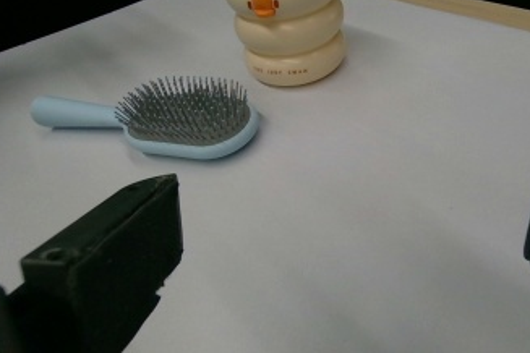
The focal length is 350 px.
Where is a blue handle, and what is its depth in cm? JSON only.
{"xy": [55, 112], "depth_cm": 32.1}
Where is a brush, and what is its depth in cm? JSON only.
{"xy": [187, 117], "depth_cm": 28.0}
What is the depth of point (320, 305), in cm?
18.9
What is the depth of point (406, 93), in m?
0.313
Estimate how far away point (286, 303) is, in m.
0.192
